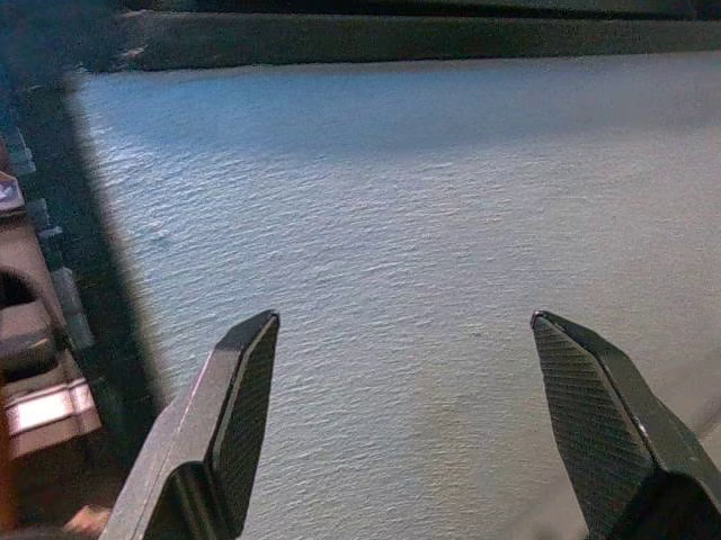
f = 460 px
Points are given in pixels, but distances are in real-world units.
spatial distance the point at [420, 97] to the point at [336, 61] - 0.06 metres
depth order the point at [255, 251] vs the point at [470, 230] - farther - the point at [470, 230]
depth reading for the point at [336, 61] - 0.23 metres
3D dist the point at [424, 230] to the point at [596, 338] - 0.19 metres
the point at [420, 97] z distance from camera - 0.26 metres
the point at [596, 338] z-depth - 0.09 metres
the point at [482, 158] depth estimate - 0.29 metres
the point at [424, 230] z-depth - 0.28 metres
